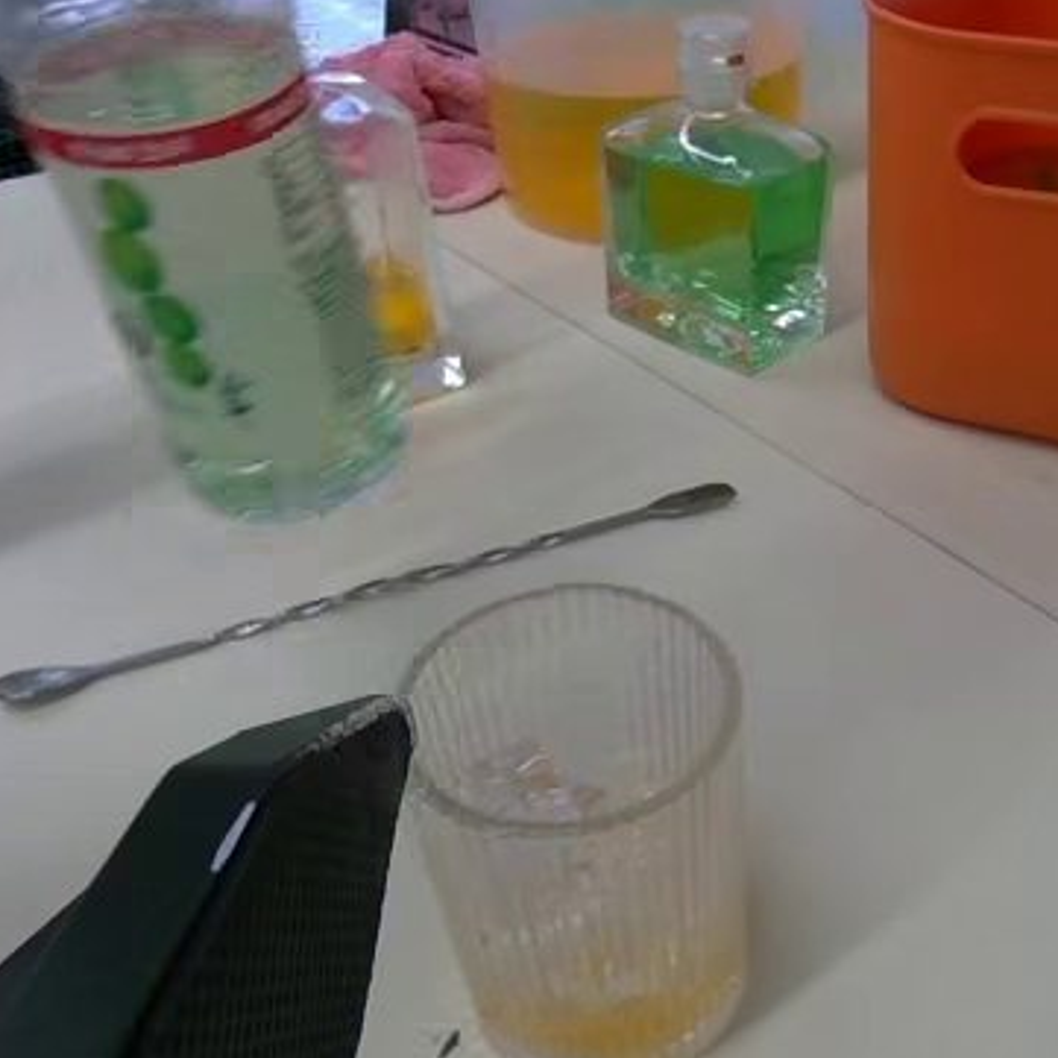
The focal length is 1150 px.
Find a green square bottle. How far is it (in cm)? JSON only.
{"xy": [716, 191], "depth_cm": 44.8}
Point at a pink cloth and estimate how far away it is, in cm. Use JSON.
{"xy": [438, 83], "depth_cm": 64.5}
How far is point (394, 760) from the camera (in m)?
0.098
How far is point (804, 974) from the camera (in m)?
0.273
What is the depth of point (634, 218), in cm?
48.3
